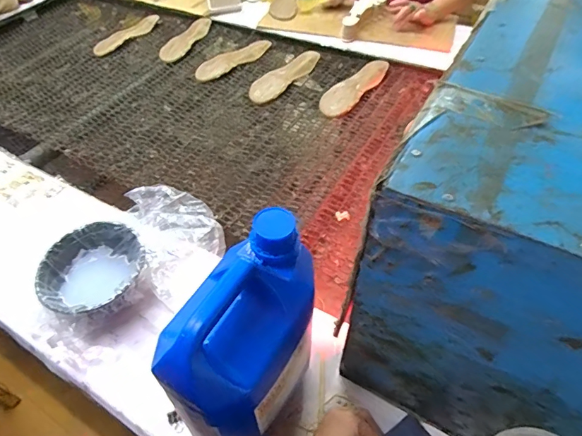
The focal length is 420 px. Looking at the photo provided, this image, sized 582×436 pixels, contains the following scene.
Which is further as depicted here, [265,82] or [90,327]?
[265,82]

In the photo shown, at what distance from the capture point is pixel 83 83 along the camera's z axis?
1149mm

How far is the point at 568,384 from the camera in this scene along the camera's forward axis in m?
0.372

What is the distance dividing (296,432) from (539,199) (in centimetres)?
39.4

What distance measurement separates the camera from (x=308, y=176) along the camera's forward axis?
2.903 ft

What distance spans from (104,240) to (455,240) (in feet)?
1.875

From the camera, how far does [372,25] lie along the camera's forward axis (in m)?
1.232

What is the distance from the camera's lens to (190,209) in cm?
71.6

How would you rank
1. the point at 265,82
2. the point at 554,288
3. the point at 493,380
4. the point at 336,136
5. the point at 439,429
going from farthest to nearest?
the point at 265,82
the point at 336,136
the point at 439,429
the point at 493,380
the point at 554,288

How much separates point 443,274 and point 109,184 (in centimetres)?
98.7

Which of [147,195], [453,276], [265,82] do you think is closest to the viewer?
[453,276]

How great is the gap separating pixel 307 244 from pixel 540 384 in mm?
439

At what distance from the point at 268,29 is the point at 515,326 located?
118.7cm

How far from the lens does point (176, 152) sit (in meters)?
0.956

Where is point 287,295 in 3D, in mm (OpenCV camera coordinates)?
(-5, 73, 398)

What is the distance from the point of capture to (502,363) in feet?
1.296

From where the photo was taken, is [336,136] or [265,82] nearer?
[336,136]

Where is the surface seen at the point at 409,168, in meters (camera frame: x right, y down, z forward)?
(0.092, -0.040, 0.343)

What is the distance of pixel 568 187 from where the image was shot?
0.328m

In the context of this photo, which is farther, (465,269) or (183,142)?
(183,142)

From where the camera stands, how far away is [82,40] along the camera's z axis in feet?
4.399

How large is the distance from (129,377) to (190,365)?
1.191ft

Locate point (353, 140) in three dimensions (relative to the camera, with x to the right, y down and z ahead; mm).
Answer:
(137, -174, 956)
